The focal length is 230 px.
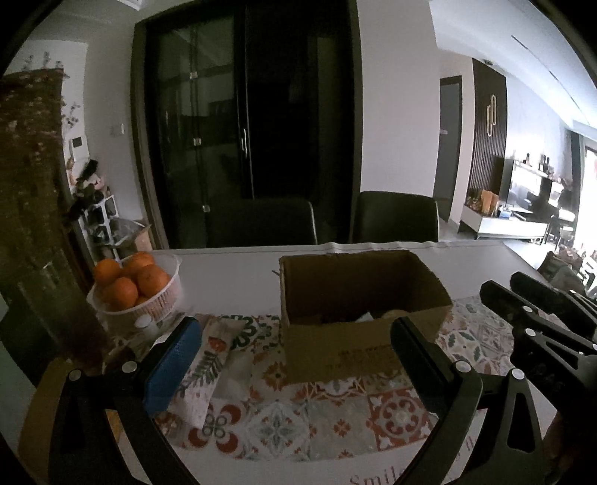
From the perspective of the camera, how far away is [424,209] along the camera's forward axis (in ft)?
2.74

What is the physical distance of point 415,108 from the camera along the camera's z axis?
114.3 cm

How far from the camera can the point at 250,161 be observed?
1444 millimetres

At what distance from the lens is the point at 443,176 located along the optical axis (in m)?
2.70

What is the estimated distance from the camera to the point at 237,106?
1240 mm

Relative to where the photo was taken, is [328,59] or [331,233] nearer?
[328,59]

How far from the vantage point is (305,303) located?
415mm

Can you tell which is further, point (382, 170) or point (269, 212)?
point (382, 170)

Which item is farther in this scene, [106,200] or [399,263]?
[106,200]

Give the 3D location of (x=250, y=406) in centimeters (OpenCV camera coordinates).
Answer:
(-6.9, 23.1, 28.8)

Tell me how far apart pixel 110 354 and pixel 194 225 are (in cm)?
149.9

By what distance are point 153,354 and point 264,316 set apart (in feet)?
1.29

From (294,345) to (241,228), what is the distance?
21.90 inches

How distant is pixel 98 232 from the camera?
1.30 meters

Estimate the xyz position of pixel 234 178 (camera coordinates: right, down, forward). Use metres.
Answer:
(-0.427, -0.525, 1.503)

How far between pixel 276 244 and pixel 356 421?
0.58 meters

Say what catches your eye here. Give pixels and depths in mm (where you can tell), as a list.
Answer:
- folded patterned cloth (209, 354): 318 mm
- small white bottle (146, 325): 332 mm
- open cardboard box (358, 317)
- patterned mat (299, 418): 271 mm
- dried plant (70, 115)

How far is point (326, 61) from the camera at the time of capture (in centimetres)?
115.7
